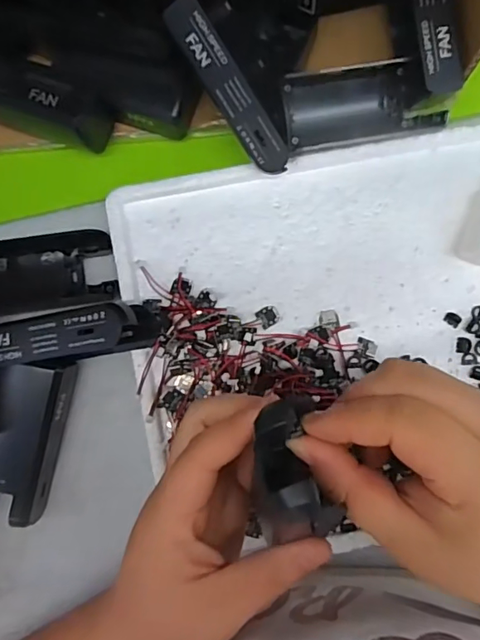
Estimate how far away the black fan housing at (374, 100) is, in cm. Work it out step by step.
Edges: (286, 133), (446, 110)
Real span ~ 10.2 cm
Apparent span = sqrt((446 - 286)**2 + (133 - 110)**2) = 162 px
Focal length ~ 520 px
Depth = focal length * real span / apparent span = 520 * 10.2 / 162 = 32.7 cm
